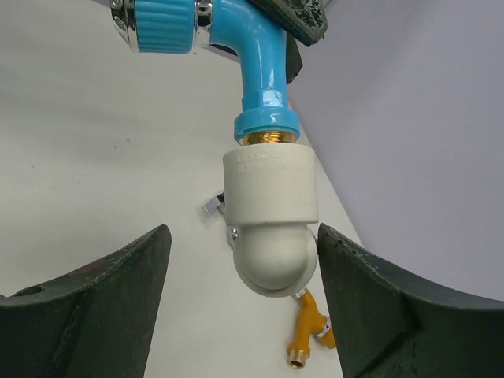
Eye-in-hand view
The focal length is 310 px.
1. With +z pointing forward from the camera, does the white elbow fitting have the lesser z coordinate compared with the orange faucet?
yes
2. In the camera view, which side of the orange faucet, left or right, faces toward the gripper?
left
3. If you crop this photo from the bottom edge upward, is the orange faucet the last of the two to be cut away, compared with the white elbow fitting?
no
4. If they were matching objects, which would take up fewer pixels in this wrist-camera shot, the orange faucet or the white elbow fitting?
the orange faucet
